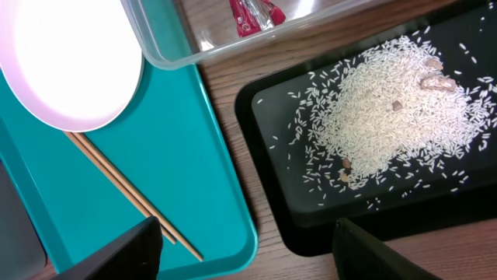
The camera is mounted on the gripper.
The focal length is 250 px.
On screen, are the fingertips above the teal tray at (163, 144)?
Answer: No.
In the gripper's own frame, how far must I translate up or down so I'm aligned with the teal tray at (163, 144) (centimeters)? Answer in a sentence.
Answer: The up/down move of the end effector in its own frame that lines it up with the teal tray at (163, 144) is 6.1 cm down.
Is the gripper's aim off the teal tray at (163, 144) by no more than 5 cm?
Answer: no
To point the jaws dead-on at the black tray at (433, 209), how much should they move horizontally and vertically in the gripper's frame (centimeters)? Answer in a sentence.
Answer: You'd move 19.4 cm to the right and 10.3 cm down.
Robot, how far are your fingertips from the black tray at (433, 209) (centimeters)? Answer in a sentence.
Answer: Distance is 25.8 cm.
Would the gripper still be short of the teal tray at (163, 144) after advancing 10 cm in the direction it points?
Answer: yes
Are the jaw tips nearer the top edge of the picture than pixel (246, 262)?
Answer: Yes.
